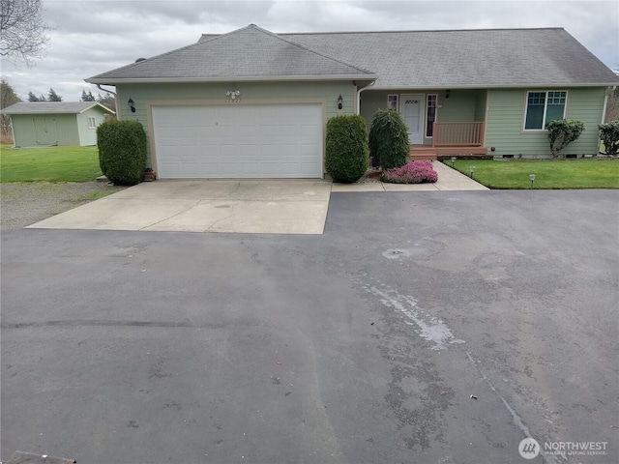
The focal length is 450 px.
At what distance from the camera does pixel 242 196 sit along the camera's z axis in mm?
10945

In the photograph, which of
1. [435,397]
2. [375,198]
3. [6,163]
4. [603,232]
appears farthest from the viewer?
[6,163]

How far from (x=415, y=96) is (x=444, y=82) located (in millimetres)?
1574

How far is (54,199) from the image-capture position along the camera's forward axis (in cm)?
1129

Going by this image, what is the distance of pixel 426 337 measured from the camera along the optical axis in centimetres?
409

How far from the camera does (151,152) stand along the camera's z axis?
13.4 meters

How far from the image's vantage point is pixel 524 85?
52.9 ft

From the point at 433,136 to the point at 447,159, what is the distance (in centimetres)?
104

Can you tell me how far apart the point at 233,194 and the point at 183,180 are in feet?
9.98

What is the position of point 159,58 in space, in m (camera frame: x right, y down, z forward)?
(-4.54, -5.24, 13.45)

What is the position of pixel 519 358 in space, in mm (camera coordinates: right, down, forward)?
(1760, 1056, 3725)

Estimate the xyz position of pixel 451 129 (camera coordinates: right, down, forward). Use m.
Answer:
(5.55, -4.03, 17.44)

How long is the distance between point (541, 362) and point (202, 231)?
5.80 metres

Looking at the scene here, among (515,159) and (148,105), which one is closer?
(148,105)

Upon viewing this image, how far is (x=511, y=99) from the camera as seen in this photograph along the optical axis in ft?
54.9

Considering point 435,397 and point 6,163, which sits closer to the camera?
point 435,397

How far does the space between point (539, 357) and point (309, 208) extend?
637 cm

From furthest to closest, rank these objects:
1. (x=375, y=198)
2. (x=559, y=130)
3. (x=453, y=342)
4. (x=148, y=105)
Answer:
(x=559, y=130) → (x=148, y=105) → (x=375, y=198) → (x=453, y=342)

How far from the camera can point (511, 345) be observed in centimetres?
393

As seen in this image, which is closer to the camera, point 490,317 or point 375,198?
point 490,317

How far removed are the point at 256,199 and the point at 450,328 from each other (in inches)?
277

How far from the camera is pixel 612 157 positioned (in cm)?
1692

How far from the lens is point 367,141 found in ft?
39.7
